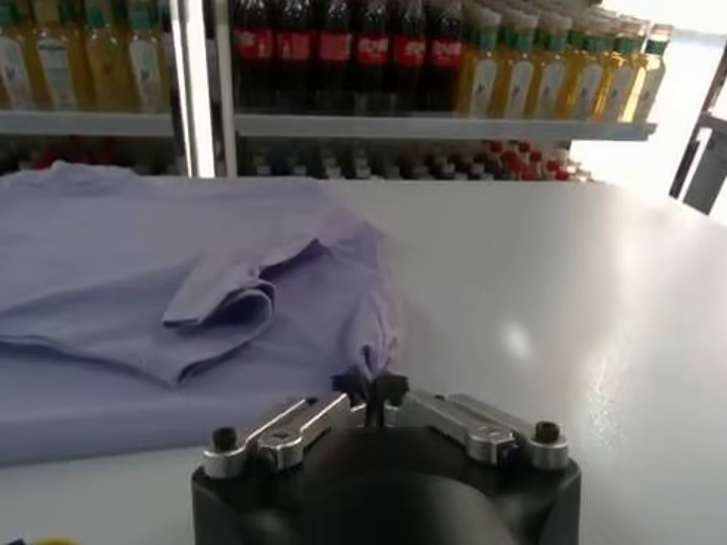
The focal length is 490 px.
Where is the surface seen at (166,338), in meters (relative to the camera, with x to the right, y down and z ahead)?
(-0.104, 0.035, 0.258)

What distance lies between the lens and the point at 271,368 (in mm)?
253

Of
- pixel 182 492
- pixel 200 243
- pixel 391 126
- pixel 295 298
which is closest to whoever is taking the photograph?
pixel 182 492

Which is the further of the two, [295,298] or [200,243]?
[200,243]

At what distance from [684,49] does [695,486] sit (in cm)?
168.1

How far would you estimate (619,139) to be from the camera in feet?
3.45

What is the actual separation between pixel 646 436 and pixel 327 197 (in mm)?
276

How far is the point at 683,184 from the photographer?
40.13 inches

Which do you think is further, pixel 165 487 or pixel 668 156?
pixel 668 156

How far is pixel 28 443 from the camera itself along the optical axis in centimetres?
18.4

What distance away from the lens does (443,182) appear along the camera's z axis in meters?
0.46

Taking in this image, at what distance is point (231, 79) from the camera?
34.12 inches

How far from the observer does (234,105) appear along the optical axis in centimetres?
87.1

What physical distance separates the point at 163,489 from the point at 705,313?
31.9 centimetres

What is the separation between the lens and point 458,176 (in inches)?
44.15

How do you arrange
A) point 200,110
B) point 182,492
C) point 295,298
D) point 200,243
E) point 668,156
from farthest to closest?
point 668,156 > point 200,110 > point 200,243 > point 295,298 > point 182,492

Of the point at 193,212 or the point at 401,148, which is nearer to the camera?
the point at 193,212

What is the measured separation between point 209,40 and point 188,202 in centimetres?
52.5

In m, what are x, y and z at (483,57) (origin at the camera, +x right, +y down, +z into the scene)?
(0.227, -0.407, 0.933)

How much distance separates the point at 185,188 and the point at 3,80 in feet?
2.25

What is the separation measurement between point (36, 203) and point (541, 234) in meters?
0.39

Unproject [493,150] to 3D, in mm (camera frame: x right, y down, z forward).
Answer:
(323, -302, 1223)

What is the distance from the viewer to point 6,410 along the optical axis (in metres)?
0.19
